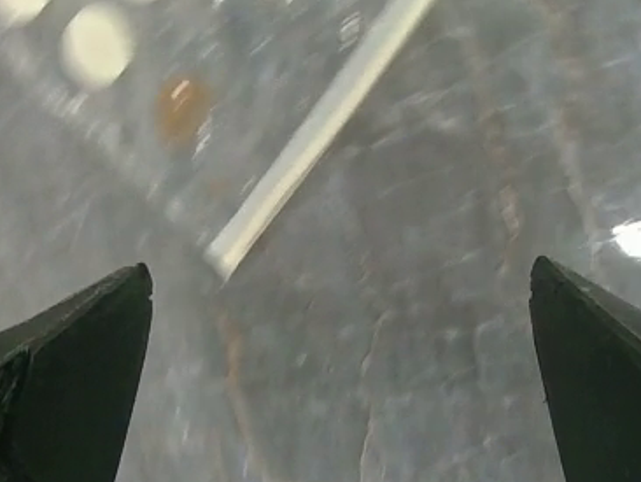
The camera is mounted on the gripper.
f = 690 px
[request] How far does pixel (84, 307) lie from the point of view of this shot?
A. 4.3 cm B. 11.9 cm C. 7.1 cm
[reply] B
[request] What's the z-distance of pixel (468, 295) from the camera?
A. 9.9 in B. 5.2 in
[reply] A
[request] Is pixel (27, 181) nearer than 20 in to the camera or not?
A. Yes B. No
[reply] A
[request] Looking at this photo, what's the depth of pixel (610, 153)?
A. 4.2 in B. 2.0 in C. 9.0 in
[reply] C
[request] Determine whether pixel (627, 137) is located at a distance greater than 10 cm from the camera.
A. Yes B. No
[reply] A
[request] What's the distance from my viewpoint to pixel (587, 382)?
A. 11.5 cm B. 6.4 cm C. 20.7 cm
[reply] A
